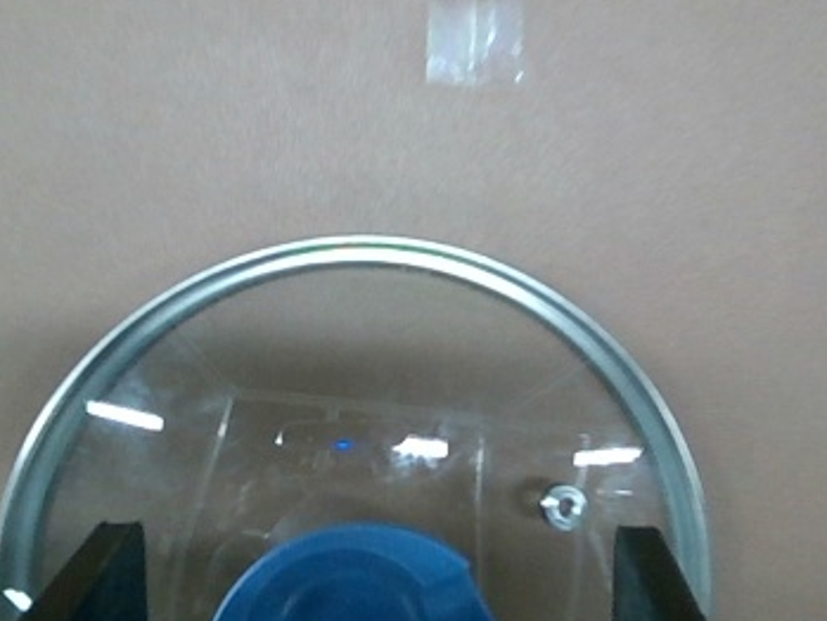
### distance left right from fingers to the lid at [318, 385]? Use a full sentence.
With respect to the gripper tips, the lateral displacement of the lid at [318, 385] is 1.9 centimeters to the left.

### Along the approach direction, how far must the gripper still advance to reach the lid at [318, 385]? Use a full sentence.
The forward distance from the fingertips along the tool axis to the lid at [318, 385] is 6.2 centimeters.

